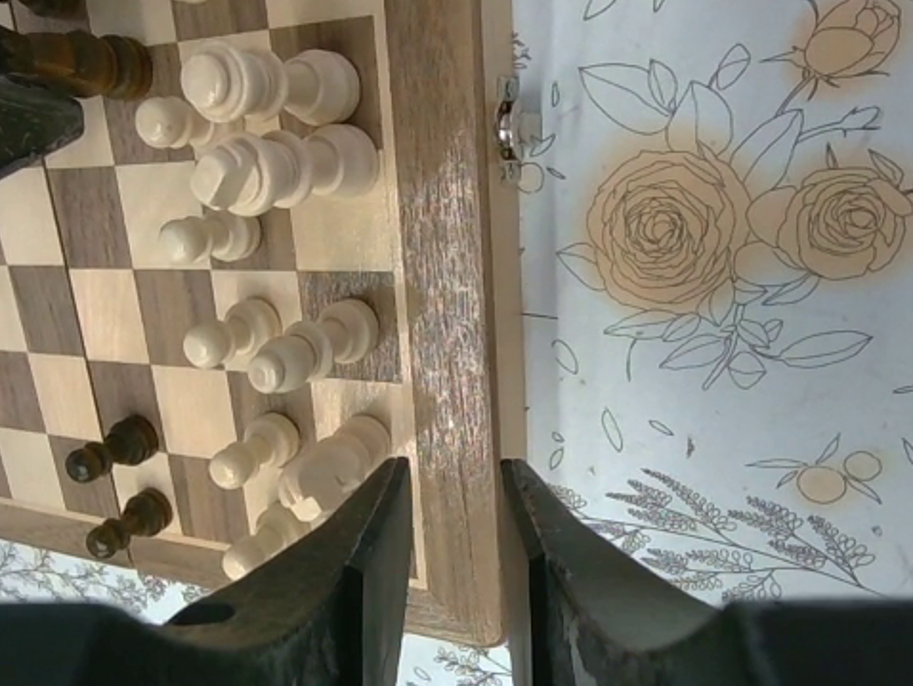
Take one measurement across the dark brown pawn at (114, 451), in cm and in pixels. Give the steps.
Real size ≈ 2.9 cm
Edge pixels: (73, 478), (152, 428)
Size in pixels = sqrt((152 - 73)^2 + (478 - 428)^2) = 93 px
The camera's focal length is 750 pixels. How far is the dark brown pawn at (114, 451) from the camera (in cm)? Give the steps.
Distance = focal length * real size / size in pixels = 750 * 2.9 / 93 = 23.4 cm
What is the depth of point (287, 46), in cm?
18.7
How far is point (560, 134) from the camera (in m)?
0.192
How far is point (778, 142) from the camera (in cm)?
17.4
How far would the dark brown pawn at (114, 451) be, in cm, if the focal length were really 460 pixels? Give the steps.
Distance = focal length * real size / size in pixels = 460 * 2.9 / 93 = 14.3 cm
